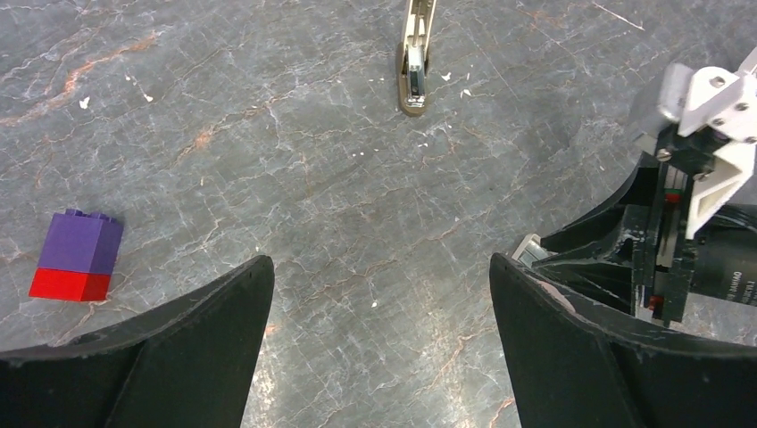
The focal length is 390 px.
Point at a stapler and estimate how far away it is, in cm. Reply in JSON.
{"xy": [415, 67], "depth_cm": 34.8}
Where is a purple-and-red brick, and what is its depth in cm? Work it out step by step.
Position in the image: (76, 268)
Opposite edges: (66, 300), (88, 213)
Size in pixels = sqrt((88 - 66)^2 + (300 - 213)^2) = 90 px
True size: about 6.0 cm
Distance = focal length * true size / size in pixels = 390 * 6.0 / 90 = 26.0 cm
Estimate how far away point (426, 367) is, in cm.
32.0
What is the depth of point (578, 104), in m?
0.399
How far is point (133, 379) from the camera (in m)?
0.066
